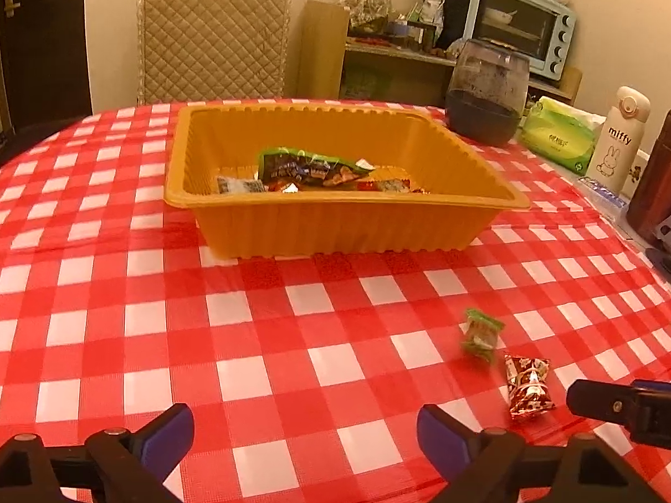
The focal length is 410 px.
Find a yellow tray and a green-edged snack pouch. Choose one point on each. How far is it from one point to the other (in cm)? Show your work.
Yellow tray: at (216, 140), depth ≈ 40.2 cm
Green-edged snack pouch: at (281, 165), depth ≈ 37.6 cm
Difference across the image ≈ 8.1 cm
Depth difference = 40.2 - 37.6 = 2.6 cm
Distance = √(difference across the image² + depth difference²) = √(8.1² + 2.6²) = 8.5 cm
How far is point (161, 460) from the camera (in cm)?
10.5
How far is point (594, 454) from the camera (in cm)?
7.5
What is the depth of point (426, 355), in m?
0.260
